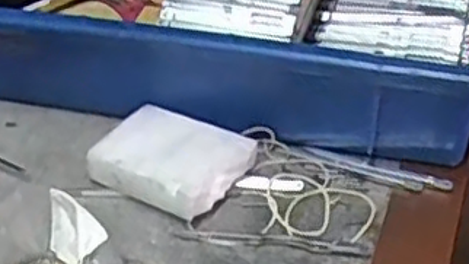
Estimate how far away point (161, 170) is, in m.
0.49
